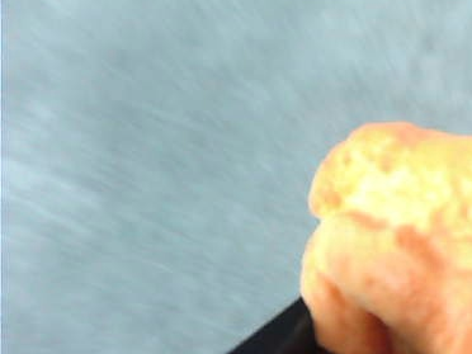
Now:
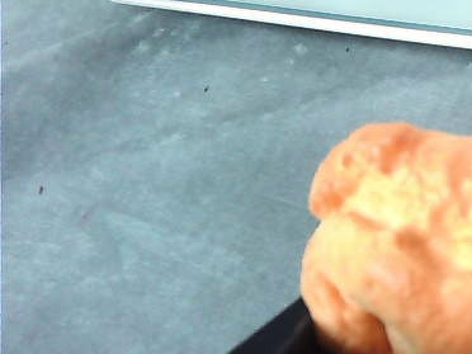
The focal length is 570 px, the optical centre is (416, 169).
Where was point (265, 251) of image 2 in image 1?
[136, 192]
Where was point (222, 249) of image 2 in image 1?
[74, 188]
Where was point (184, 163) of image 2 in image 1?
[12, 57]
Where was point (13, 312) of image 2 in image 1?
out of view
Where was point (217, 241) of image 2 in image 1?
[66, 176]
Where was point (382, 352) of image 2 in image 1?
moved
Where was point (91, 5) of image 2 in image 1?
out of view
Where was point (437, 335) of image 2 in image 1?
moved
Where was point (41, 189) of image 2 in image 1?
out of view
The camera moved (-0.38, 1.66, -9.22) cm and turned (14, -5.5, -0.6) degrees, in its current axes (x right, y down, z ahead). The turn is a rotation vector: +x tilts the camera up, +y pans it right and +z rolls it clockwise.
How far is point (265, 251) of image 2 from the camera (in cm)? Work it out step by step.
Same point in image 1: (136, 192)
Lens distortion: small
With the camera's turn undone = (136, 192) rotated by (-14, 5.5, 0.6) degrees = (191, 329)
Disparity in y = 329 − 251 = 78 px
Pixels from centre = 329 − 169 = 160 px
Depth = (focal length × move down − pixels from centre × move ahead) / disparity = (570 × 1.66 − 160 × (-9.22)) / 78 = (946.2 − (-1475.2)) / 78 = 2421.4 / 78 = 31.0 cm
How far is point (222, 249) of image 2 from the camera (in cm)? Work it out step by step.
Same point in image 1: (74, 188)
Lens distortion: small
With the camera's turn undone = (74, 188) rotated by (-14, 5.5, 0.6) degrees = (133, 323)
Disparity in x = 133 − 222 = -89 px
Pixels from centre = 133 − 416 = -283 px
Depth = (focal length × move right − pixels from centre × move ahead) / disparity = (570 × (-0.38) − (-283) × (-9.22)) / (-89) = (-216.6 − 2609.26) / (-89) = -2825.86 / (-89) = 31.8 cm
